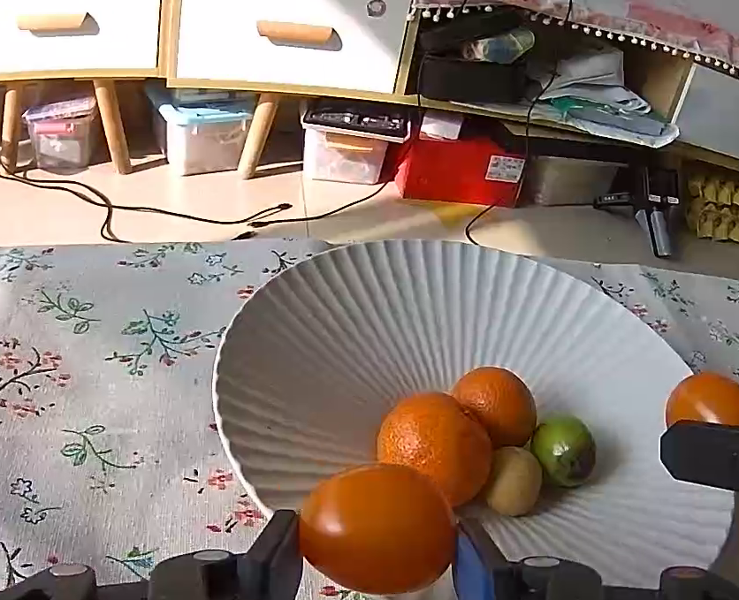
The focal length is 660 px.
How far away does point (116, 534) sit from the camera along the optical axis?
20.8 centimetres

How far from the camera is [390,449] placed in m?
0.224

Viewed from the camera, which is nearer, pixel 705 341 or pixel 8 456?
pixel 8 456

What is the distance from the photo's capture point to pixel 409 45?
1.012 metres

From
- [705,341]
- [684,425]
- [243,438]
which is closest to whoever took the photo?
[684,425]

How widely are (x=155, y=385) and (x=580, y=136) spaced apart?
1067 mm

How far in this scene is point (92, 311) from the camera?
299 mm

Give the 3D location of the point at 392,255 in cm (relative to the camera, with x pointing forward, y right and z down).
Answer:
(31.5, 1.1, -2.1)

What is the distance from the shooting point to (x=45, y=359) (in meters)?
0.267

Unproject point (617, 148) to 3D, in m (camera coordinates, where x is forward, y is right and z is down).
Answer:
(1.201, 0.478, -0.304)

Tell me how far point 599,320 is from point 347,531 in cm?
21.3

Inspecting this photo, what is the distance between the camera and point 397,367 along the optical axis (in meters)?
0.286

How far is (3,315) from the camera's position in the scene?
0.282 meters

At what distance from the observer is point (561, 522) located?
0.230 metres

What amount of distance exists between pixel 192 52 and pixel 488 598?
1018mm

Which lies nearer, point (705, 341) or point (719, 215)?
point (705, 341)
